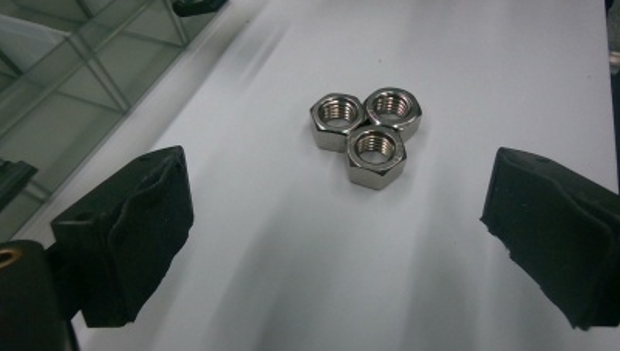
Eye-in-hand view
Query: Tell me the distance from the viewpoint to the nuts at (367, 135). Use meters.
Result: 0.127 meters
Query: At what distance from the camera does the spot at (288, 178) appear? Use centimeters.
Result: 13.2 centimeters
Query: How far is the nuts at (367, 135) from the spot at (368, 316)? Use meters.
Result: 0.063 meters
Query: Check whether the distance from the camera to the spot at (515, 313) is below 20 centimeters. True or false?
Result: true
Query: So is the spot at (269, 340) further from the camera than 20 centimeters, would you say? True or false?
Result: false
